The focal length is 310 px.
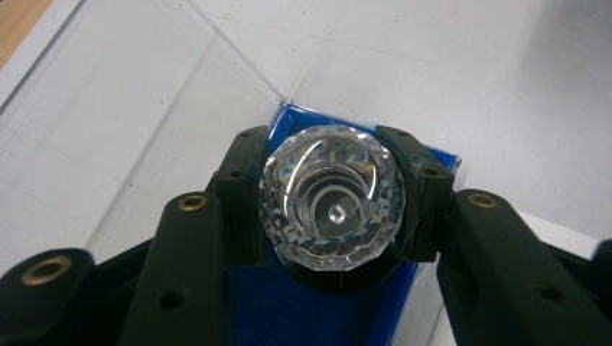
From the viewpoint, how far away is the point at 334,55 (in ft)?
0.58

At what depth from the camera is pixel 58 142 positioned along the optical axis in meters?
0.20

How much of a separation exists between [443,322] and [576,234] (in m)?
0.07

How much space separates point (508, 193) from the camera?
0.452ft

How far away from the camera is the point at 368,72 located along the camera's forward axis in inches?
6.69

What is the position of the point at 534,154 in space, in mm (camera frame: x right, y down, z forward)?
(103, -8, 141)

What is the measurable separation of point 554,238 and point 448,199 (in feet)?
0.28

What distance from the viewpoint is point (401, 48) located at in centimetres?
17.1

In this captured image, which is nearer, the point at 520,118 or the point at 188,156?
the point at 520,118

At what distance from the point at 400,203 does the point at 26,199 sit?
0.22 metres

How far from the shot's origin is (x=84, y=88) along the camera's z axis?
206 millimetres

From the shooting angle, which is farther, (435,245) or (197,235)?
(435,245)

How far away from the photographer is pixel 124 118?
0.629 feet

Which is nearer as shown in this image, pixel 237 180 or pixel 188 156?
pixel 237 180

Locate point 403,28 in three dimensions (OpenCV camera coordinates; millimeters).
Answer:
(54, -82, 175)

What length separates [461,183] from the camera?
143mm

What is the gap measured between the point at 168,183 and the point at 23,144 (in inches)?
4.43
